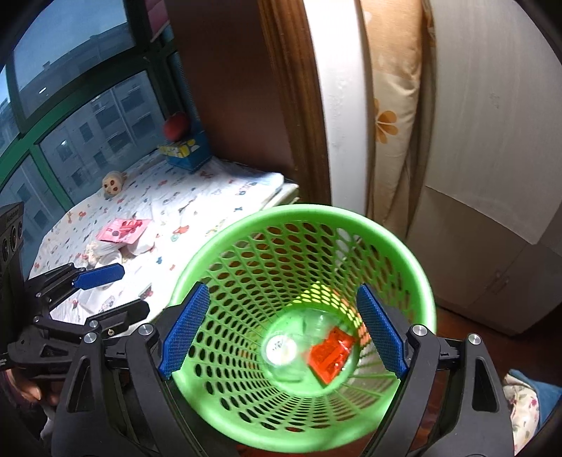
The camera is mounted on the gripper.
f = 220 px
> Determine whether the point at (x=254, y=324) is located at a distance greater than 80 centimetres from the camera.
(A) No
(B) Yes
A
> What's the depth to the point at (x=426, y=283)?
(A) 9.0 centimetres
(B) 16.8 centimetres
B
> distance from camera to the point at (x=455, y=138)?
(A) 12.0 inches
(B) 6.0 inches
A
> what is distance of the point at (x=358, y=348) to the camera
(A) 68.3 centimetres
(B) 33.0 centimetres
B
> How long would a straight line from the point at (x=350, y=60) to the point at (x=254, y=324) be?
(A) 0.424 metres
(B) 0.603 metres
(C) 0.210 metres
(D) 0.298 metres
B
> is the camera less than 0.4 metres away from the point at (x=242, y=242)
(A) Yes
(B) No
A
